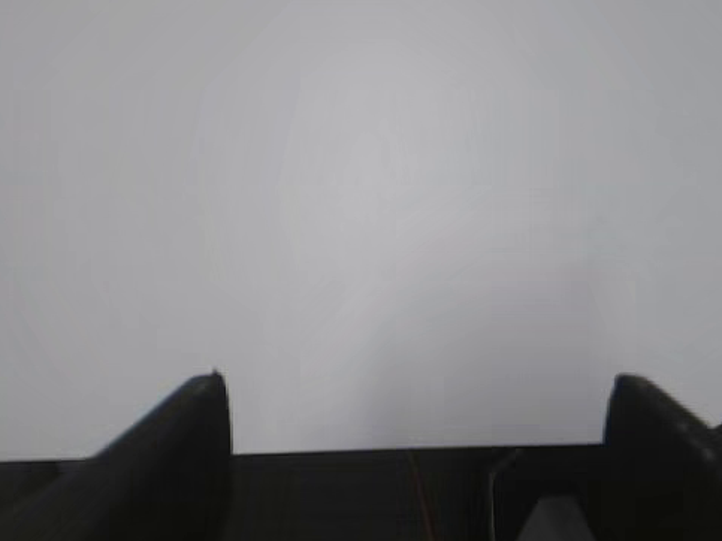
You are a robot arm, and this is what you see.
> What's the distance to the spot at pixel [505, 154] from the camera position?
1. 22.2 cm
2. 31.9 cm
2
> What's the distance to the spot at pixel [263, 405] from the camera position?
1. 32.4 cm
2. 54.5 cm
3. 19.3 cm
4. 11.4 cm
1
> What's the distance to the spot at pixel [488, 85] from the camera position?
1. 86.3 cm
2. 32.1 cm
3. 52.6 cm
2
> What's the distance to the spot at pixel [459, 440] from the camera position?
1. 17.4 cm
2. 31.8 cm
2
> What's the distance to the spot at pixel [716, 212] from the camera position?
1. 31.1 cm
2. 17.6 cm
1
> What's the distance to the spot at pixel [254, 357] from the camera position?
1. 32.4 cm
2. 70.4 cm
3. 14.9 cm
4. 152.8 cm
1
